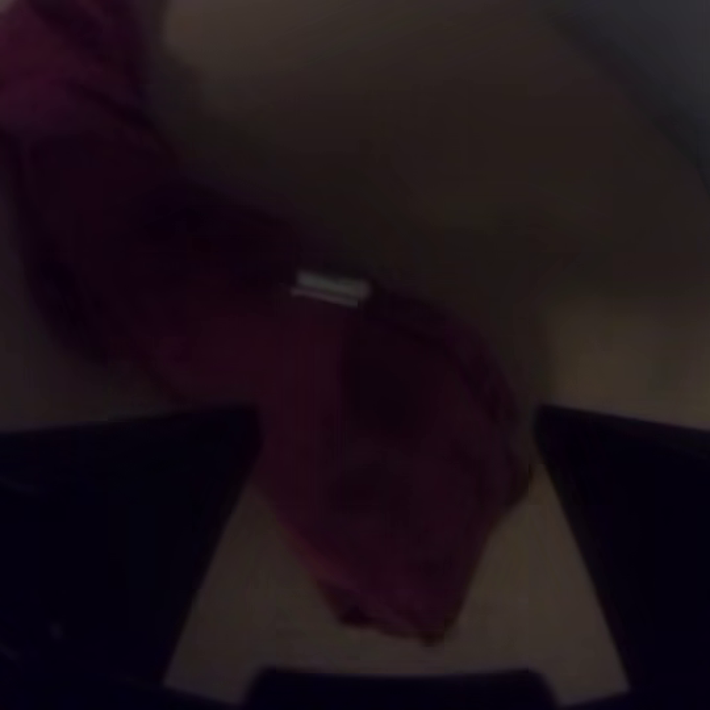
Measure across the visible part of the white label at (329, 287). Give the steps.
Real size ≈ 3.7 cm
Opposite edges: (295, 280), (370, 296)
Apparent size = sqrt((370 - 295)^2 + (296 - 280)^2) = 77 px
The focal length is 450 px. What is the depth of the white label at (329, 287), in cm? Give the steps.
Depth = focal length * real size / apparent size = 450 * 3.7 / 77 = 21.6 cm
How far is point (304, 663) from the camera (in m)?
0.16
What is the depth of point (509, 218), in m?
0.26
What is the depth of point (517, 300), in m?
0.24
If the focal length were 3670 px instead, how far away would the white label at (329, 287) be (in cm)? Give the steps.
Depth = focal length * real size / apparent size = 3670 * 3.7 / 77 = 176.4 cm
